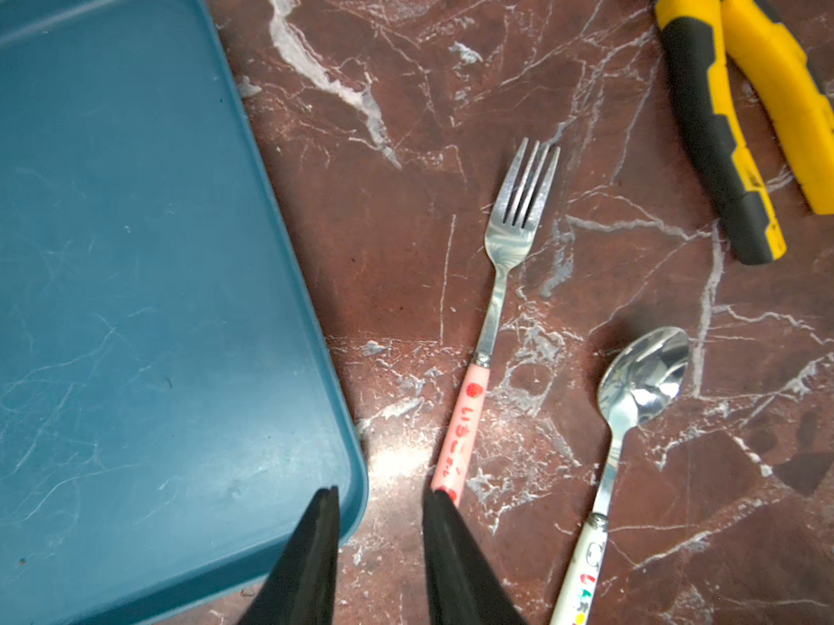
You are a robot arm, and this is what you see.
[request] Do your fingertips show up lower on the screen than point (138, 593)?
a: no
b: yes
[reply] a
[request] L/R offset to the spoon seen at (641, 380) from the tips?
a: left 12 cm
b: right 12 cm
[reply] b
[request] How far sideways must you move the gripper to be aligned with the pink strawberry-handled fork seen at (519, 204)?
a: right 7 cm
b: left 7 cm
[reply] a
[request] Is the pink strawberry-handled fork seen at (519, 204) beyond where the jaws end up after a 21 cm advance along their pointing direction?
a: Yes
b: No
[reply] b
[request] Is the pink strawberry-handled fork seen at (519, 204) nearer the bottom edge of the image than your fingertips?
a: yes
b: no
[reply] b
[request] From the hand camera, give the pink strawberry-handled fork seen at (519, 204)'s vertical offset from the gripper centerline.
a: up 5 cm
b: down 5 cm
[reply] a
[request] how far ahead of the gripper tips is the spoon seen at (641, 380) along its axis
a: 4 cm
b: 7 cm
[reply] b
